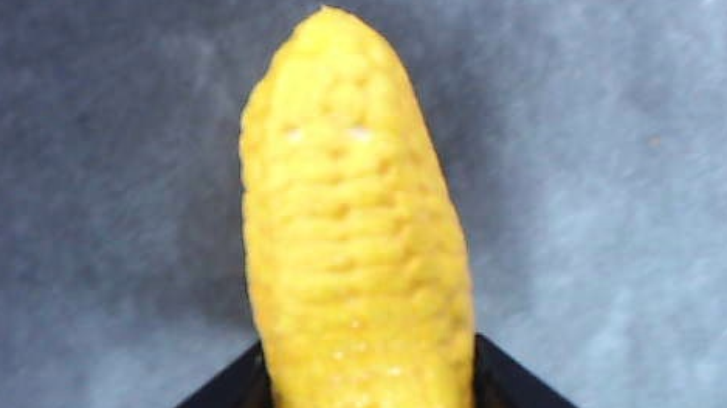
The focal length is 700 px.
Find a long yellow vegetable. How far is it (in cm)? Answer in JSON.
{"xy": [357, 270], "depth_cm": 11.6}
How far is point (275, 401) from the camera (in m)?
0.126
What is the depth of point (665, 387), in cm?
10.6
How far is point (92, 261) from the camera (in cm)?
14.4
